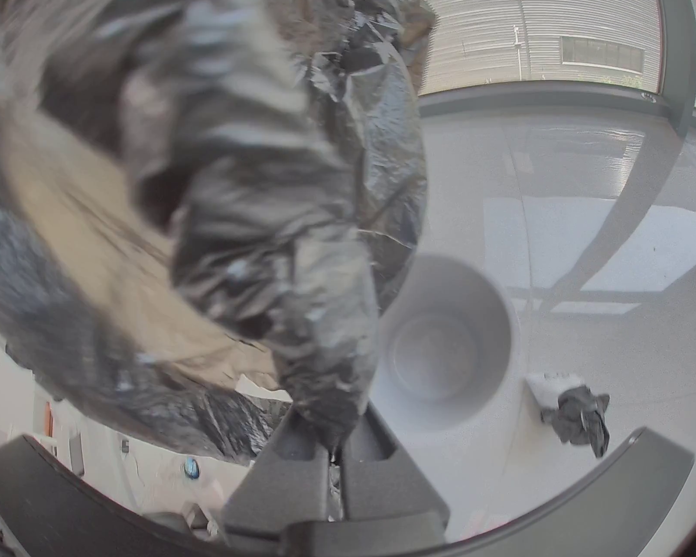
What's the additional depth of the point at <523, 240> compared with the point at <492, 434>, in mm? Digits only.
94

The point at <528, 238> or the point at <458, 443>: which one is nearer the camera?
point at <458, 443>

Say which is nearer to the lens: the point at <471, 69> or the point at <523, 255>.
point at <523, 255>

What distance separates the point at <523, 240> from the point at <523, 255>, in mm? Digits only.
38

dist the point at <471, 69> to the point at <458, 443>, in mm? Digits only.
1067

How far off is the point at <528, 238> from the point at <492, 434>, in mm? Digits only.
414

